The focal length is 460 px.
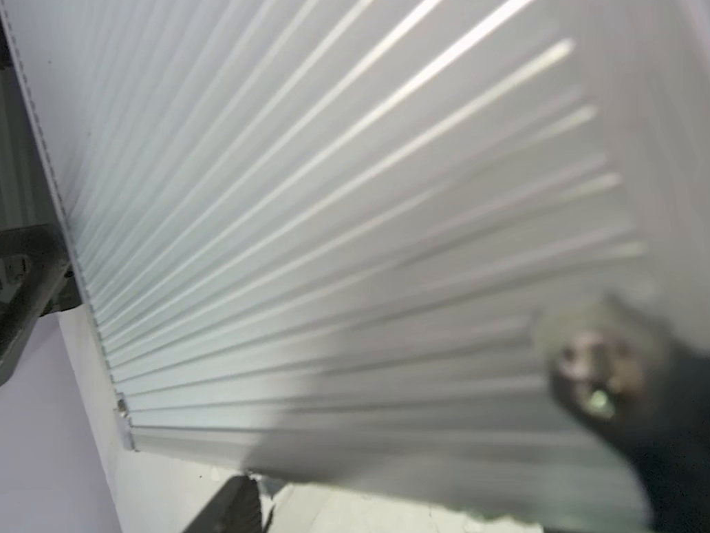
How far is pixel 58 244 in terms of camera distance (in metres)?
0.208

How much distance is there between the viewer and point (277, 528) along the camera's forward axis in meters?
0.268

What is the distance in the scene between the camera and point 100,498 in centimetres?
74.9

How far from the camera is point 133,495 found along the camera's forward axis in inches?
23.06

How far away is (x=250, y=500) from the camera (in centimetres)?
9.8

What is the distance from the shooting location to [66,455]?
0.739 m

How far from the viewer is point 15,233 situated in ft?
0.674
